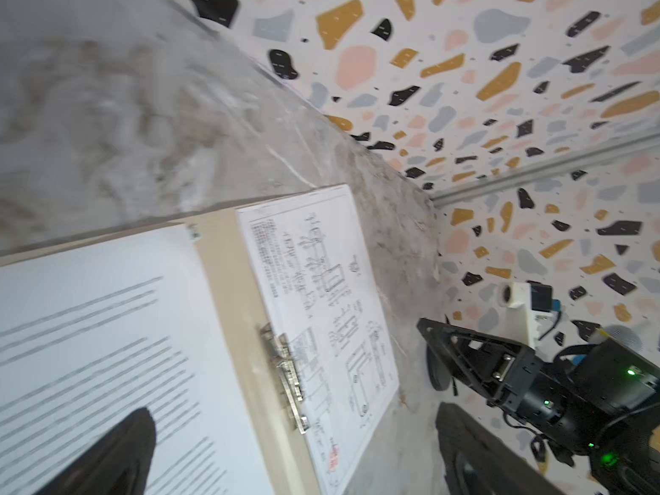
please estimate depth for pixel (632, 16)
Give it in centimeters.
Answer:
35.5
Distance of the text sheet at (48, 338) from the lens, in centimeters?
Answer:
13.4
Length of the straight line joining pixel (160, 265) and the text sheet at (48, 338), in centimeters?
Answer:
6.9
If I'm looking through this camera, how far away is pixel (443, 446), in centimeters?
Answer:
9.1
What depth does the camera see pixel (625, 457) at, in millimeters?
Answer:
300
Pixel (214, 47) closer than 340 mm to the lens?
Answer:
yep
